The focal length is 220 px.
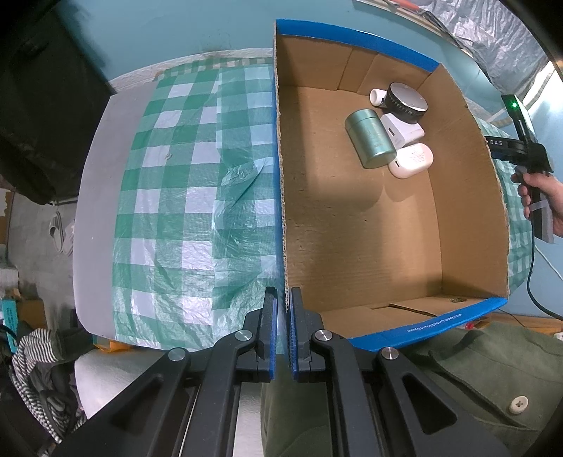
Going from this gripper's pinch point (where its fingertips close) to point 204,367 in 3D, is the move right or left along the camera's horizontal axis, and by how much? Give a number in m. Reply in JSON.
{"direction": "left", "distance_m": 0.027}

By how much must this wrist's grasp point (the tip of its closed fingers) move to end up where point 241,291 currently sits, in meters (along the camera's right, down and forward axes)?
(-0.039, 0.022, 0.082)

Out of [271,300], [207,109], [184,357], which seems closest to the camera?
[184,357]

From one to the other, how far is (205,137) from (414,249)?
0.956 feet

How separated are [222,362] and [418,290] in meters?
0.25

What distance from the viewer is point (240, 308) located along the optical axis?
0.21 metres

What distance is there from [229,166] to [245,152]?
0.080ft

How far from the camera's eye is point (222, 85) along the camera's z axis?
248 mm

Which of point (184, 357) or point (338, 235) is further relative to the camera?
point (338, 235)

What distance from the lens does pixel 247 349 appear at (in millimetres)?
74

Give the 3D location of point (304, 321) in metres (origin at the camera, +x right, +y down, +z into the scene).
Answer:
(0.011, 0.038, 0.091)

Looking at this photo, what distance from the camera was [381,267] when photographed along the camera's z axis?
0.22 metres

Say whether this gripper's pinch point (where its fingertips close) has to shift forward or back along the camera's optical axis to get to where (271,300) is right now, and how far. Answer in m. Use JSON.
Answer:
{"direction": "back", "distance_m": 0.022}

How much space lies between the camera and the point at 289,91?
25.0 centimetres

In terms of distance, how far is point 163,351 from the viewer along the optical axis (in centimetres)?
19.7

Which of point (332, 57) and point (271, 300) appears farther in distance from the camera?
point (332, 57)

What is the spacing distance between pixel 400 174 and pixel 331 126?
0.11 metres

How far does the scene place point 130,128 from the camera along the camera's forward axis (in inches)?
9.15

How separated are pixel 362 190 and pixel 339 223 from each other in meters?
0.05

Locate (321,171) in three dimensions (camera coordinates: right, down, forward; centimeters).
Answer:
(4.7, -7.4, 23.5)

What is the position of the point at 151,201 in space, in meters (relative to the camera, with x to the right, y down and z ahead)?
(-0.152, -0.042, 0.220)

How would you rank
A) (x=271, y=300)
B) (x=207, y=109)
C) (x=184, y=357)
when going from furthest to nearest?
(x=207, y=109) > (x=271, y=300) > (x=184, y=357)

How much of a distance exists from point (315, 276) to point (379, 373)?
0.16m

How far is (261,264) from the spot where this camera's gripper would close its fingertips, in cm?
8.9

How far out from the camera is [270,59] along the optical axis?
258 millimetres

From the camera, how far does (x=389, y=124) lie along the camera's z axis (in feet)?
0.75

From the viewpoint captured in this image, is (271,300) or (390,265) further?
(390,265)
